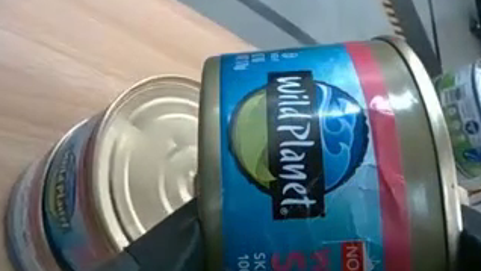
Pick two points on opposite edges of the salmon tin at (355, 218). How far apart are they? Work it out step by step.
Real size ≈ 4.4 cm
Edges: (201, 233), (460, 209)
Apparent size = sqrt((460 - 201)^2 + (233 - 209)^2) = 260 px
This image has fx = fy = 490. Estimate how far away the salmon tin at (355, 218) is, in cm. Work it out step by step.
Depth = focal length * real size / apparent size = 490 * 4.4 / 260 = 8.3 cm
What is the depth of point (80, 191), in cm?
16.8
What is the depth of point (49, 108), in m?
0.241
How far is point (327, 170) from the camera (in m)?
0.085
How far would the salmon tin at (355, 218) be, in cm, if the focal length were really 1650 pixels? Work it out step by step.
Depth = focal length * real size / apparent size = 1650 * 4.4 / 260 = 27.9 cm
